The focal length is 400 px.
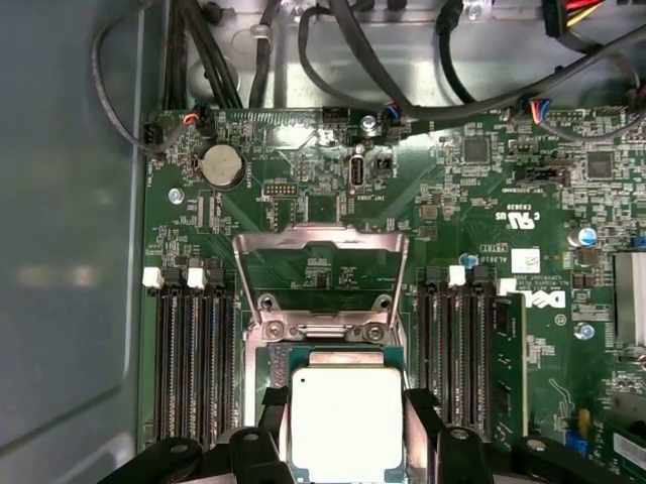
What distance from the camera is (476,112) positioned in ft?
0.61

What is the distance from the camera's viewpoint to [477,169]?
191 millimetres

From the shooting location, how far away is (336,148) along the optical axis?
19.5cm

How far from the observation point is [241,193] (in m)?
0.20

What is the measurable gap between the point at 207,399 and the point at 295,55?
18.2 centimetres

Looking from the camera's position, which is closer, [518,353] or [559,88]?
[518,353]

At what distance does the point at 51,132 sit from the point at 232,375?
4.90 inches

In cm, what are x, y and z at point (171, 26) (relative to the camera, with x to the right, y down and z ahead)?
(-8.3, -12.1, 21.5)

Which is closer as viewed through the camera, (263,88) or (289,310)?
(289,310)

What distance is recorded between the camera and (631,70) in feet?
0.61

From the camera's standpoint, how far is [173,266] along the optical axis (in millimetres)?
195

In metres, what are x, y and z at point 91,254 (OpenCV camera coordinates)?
(-0.094, 0.003, 0.160)

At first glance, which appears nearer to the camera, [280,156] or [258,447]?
[258,447]

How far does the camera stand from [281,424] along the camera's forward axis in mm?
122

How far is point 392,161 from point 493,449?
129mm

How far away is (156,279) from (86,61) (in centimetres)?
9.3

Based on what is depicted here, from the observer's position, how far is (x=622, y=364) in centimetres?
18.2

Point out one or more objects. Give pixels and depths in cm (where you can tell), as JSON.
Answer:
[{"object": "cpu cover", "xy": [322, 234]}, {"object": "flat silver-grey square cpu", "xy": [346, 421], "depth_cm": 14.5}]
